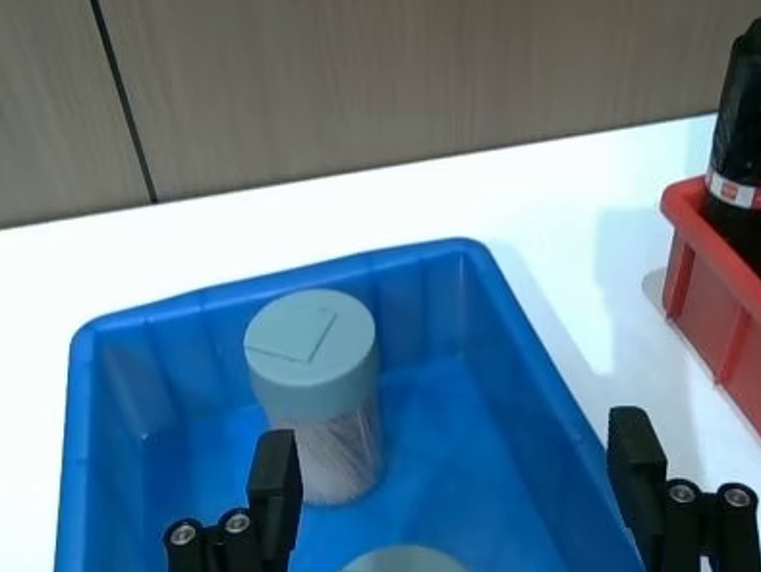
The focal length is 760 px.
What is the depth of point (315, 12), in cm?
45.4
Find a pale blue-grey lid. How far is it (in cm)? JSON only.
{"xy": [310, 344], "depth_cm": 27.5}
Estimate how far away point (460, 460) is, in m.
0.327
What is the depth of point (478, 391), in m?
0.355
